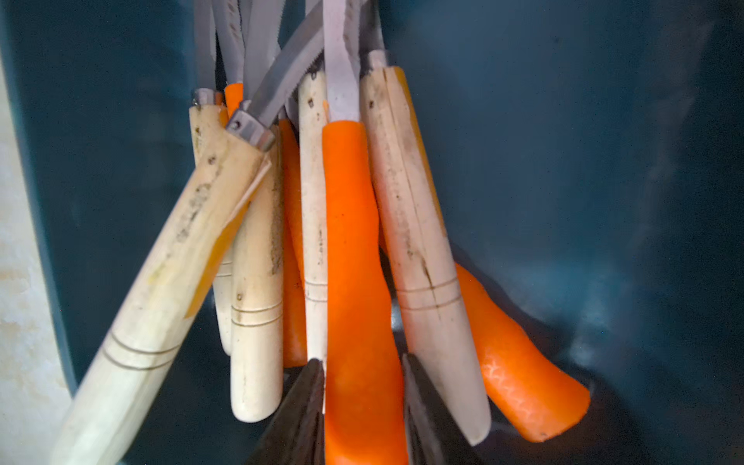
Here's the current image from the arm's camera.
Question: Suppose you drive the end effector forward by 0.9 inches. Would you still come up short of the orange-handled sickle at (354, 261)? (yes/no)
Answer: No

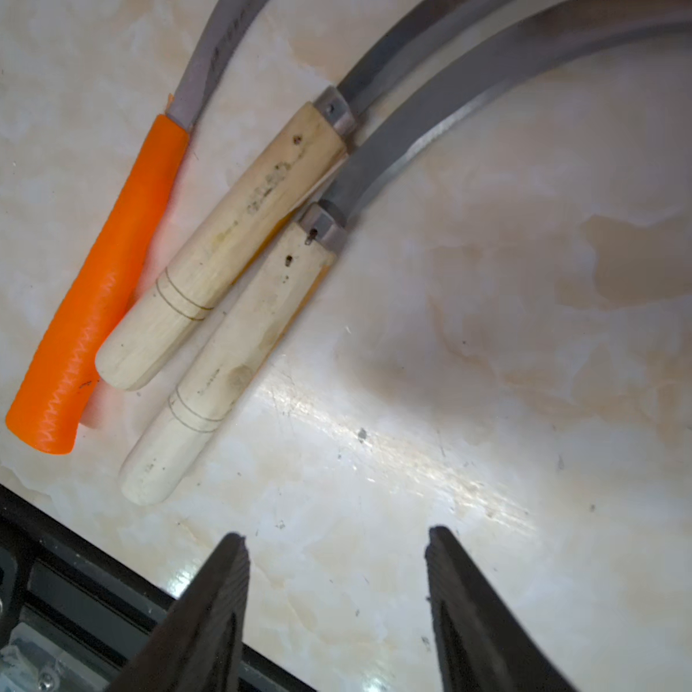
Question: Suppose you drive the end effector forward by 2 inches. Would you still come up short of the orange-handled sickle at (104, 288)? (yes/no)
Answer: Yes

